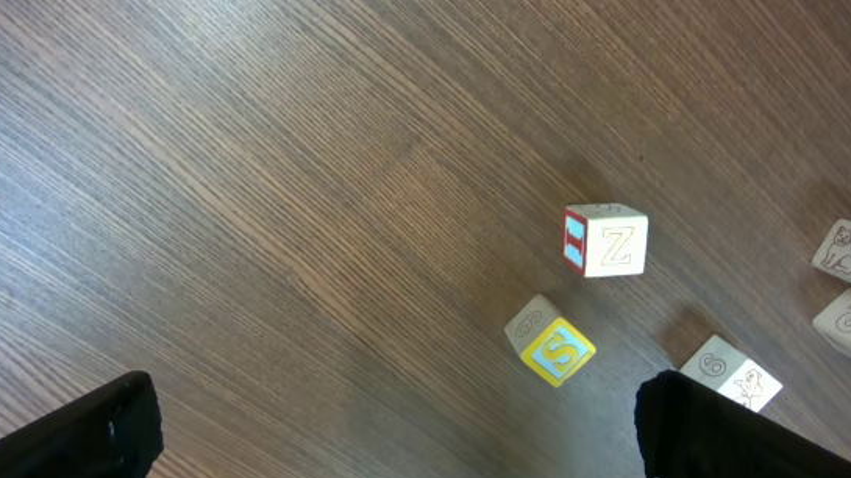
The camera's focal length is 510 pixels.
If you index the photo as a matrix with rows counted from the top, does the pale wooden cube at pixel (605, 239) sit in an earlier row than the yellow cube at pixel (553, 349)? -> yes
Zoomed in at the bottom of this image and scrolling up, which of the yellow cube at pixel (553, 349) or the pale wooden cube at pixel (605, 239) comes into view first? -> the yellow cube
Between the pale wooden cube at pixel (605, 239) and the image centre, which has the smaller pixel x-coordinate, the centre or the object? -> the centre
